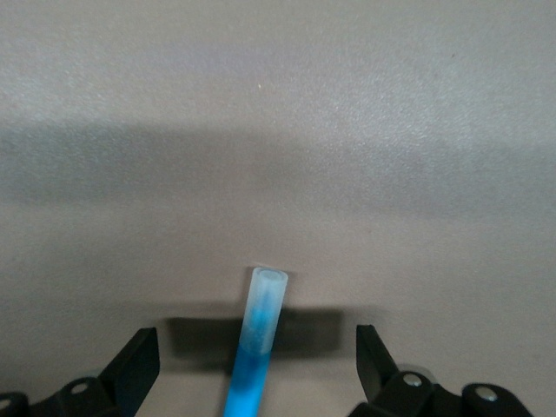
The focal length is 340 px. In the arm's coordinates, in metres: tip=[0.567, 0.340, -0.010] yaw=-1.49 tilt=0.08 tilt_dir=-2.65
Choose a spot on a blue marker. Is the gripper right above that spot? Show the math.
Blue marker: at (267, 288)
Going straight down, the gripper lands at: (257, 332)
Offset right in the picture ≈ 0.005 m
Offset up in the picture ≈ 0.029 m
Picture right, in the arm's axes = (cos(yaw), sin(yaw)) = (cos(-1.49), sin(-1.49)) = (0.081, -0.997)
Picture up, in the arm's axes = (-sin(yaw), cos(yaw)) = (0.997, 0.081)
Move = offset right × picture right + offset up × picture up = 0.005 × (0.081, -0.997) + 0.029 × (0.997, 0.081) = (0.029, -0.003) m
Goal = tip + move = (0.567, 0.340) + (0.029, -0.003) = (0.596, 0.337) m
Distance to move = √(0.029² + (-0.003)²) = 0.029 m
Lined up (within 0.02 m)? 0.029 ≥ 0.02, so no
